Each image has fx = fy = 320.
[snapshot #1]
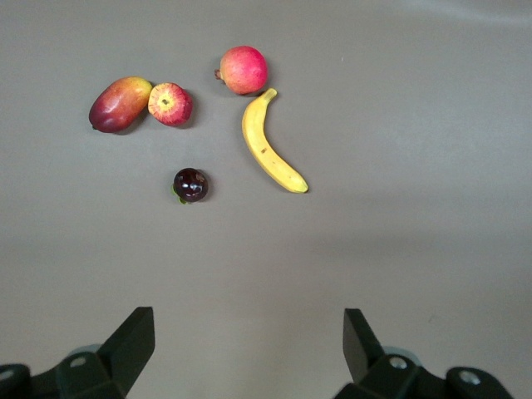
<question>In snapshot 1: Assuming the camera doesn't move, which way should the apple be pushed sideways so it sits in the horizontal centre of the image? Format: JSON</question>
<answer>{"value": "right"}</answer>
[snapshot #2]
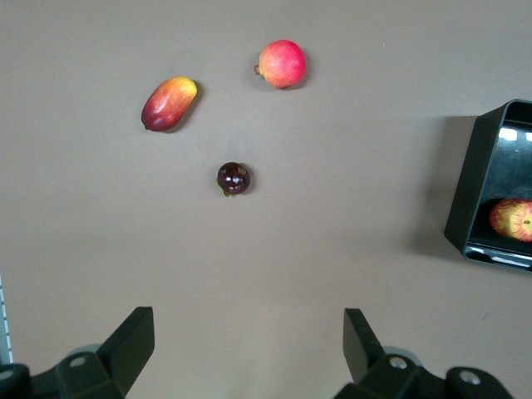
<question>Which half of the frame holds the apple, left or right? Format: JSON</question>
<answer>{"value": "right"}</answer>
